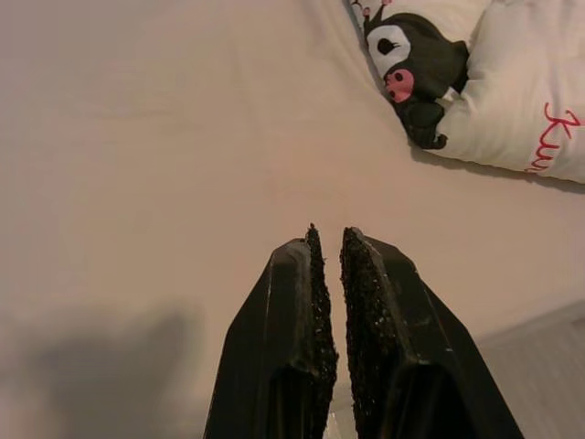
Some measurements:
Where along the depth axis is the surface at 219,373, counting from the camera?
~62 millimeters.
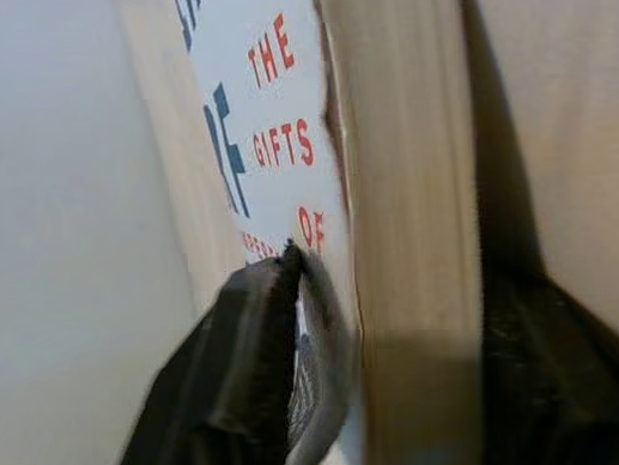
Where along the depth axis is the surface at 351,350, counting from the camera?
~80 millimeters.
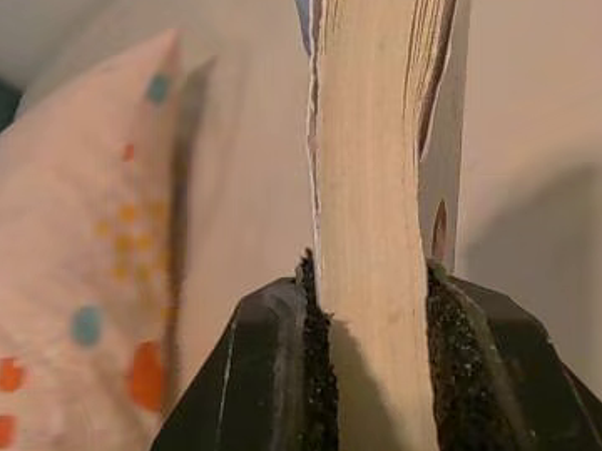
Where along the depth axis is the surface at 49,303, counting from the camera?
~510 millimeters.
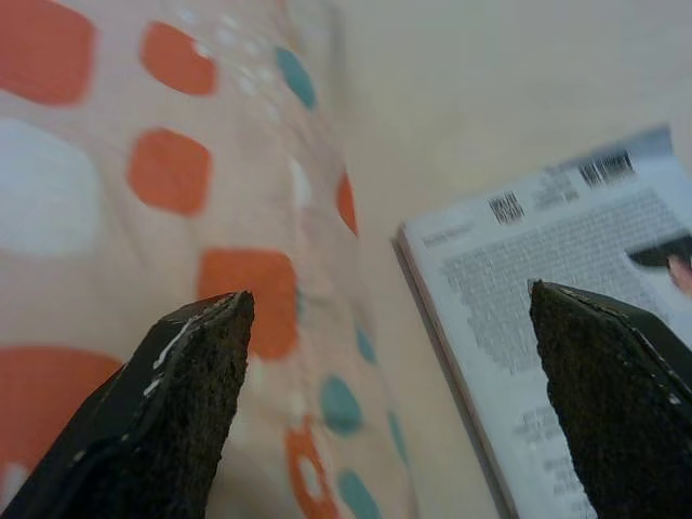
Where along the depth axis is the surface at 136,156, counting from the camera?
~113 millimeters.
